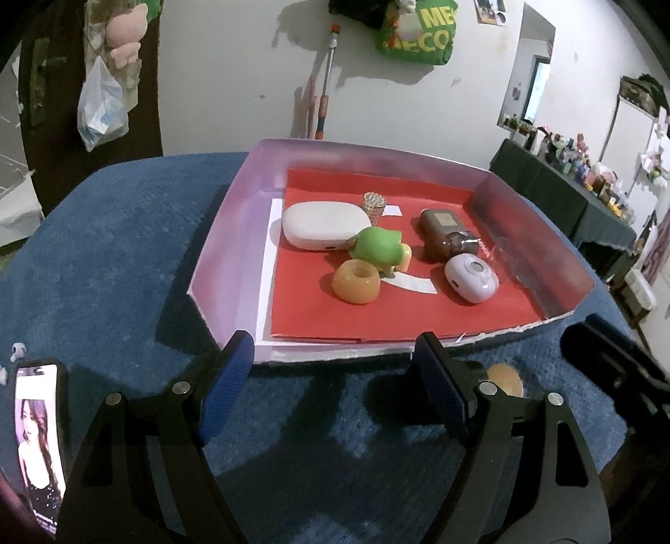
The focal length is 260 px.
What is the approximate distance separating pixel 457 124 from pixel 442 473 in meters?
1.434

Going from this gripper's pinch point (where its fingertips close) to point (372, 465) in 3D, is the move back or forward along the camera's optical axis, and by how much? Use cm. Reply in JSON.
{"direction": "back", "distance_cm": 2.1}

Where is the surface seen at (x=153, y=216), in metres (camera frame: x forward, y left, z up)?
(0.238, 0.202, 0.058)

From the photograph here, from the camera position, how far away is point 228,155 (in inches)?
14.90

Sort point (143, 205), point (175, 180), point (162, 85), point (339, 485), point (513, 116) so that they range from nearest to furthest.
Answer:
point (339, 485) → point (143, 205) → point (175, 180) → point (162, 85) → point (513, 116)

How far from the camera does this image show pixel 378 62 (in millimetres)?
861

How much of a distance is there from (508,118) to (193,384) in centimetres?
173.7

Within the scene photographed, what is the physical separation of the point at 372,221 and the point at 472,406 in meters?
0.215

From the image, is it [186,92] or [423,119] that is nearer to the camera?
[186,92]

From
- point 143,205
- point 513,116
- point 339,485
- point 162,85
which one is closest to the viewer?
point 339,485

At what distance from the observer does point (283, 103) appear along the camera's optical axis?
0.975 metres

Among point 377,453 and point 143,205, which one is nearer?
point 377,453

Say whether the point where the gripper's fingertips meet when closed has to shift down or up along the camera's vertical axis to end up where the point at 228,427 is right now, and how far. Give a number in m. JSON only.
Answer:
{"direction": "down", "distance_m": 0.054}

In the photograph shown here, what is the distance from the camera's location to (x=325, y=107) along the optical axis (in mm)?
909

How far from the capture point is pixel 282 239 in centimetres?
23.4

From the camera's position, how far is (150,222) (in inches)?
9.09

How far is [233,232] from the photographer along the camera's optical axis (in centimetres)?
17.6

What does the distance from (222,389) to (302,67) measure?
120.2cm

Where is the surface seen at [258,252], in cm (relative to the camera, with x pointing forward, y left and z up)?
(21.8, 6.5, 1.3)

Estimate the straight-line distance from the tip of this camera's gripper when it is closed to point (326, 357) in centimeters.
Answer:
1.8

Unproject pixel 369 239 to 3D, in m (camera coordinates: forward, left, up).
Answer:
(0.195, -0.028, 0.022)

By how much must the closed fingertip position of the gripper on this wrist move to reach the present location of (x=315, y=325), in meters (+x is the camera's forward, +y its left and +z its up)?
(0.041, 0.011, -0.004)

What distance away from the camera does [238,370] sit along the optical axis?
0.302 feet

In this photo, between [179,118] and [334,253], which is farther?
[179,118]

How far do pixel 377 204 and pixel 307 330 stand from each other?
146 mm

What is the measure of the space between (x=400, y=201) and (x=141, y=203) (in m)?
0.334

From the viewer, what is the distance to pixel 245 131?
3.433 ft
